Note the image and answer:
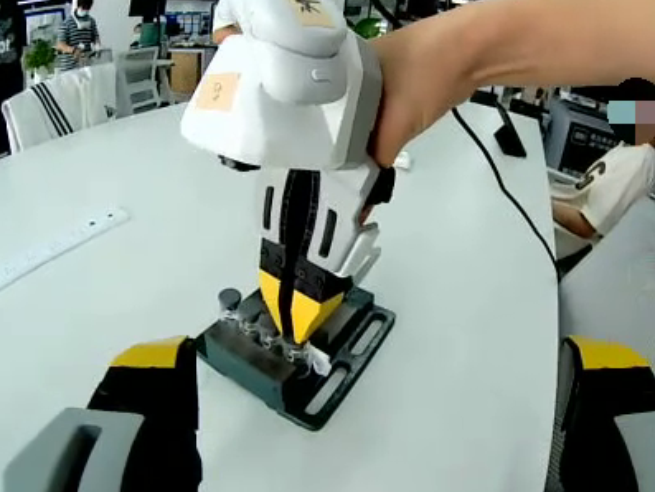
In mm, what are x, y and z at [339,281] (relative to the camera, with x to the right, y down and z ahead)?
(6, 20, 194)

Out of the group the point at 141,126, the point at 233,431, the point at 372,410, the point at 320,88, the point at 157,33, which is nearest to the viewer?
the point at 320,88

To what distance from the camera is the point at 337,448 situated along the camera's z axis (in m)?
0.224

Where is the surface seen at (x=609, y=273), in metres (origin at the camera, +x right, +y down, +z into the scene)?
(0.305, 0.044, 0.287)

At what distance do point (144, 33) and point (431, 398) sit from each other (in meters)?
4.149

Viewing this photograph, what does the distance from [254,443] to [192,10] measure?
661.5cm

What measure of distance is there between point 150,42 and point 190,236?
379.4 cm

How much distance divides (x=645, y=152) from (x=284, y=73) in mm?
1026

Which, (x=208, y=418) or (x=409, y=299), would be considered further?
(x=409, y=299)

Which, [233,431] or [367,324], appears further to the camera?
[367,324]

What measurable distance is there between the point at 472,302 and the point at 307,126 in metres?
0.311

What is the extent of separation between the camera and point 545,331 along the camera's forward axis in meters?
0.316

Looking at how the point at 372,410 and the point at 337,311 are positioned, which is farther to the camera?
the point at 337,311

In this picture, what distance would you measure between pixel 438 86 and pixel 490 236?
39.3cm

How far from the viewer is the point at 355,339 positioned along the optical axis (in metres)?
0.308

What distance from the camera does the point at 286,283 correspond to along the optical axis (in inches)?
8.40

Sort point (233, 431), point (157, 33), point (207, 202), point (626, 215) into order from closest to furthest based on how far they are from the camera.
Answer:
point (233, 431) < point (626, 215) < point (207, 202) < point (157, 33)

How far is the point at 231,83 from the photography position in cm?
11.3

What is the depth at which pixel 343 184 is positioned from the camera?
16.6 cm

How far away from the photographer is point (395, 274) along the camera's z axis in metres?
0.400

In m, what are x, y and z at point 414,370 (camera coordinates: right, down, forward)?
(0.074, 0.112, 0.286)

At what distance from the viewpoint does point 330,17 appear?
98mm

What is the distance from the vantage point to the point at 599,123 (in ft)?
6.190
